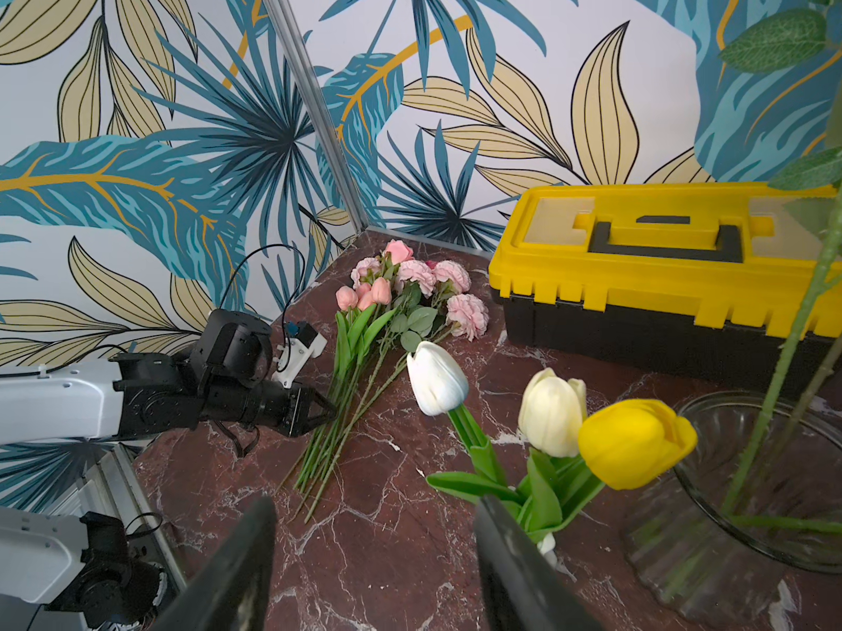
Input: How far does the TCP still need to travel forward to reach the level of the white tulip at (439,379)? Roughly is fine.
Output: 12 cm
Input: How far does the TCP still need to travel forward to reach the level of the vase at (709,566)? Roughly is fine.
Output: 10 cm
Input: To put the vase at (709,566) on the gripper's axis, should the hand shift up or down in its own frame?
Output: down
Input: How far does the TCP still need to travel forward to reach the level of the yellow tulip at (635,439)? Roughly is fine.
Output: 5 cm
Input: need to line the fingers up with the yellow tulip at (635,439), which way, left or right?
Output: right
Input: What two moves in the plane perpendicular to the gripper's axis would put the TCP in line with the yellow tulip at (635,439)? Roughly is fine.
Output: 11 cm to the right, 3 cm down
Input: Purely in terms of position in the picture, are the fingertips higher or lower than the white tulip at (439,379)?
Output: lower
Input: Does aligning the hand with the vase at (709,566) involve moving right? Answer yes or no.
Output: yes
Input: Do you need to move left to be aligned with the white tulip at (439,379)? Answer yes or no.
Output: no
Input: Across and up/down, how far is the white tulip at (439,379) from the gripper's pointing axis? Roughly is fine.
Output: 4 cm to the right, 5 cm down
